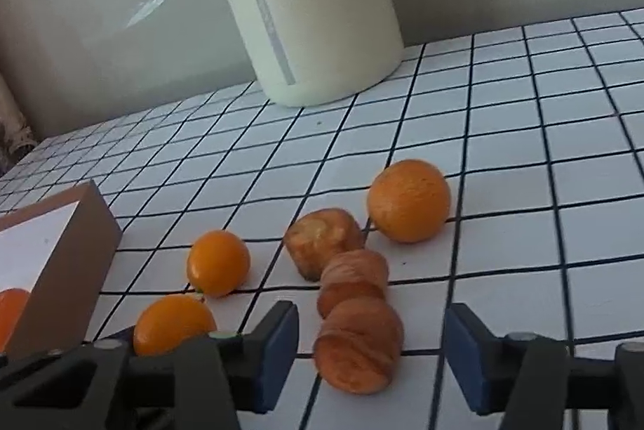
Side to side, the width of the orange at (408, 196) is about 38mm.
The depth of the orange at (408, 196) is 228mm.
